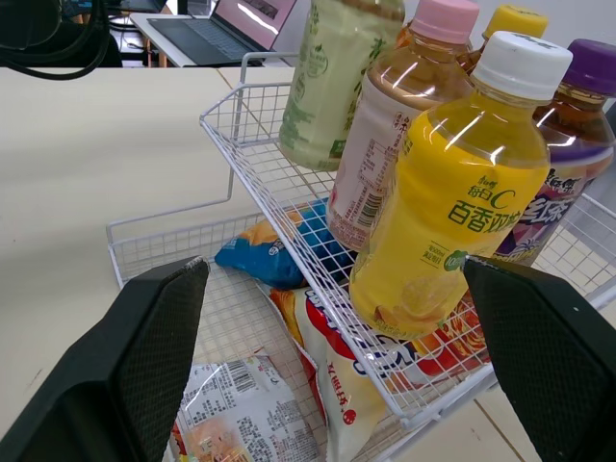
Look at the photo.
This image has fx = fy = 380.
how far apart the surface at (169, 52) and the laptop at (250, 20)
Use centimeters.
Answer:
25.0 centimeters
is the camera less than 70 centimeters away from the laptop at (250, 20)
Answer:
no
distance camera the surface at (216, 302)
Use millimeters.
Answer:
358 millimeters
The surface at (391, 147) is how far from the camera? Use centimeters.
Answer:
20.7 centimeters
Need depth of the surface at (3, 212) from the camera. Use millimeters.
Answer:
378 millimeters
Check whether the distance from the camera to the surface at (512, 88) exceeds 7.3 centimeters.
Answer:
yes
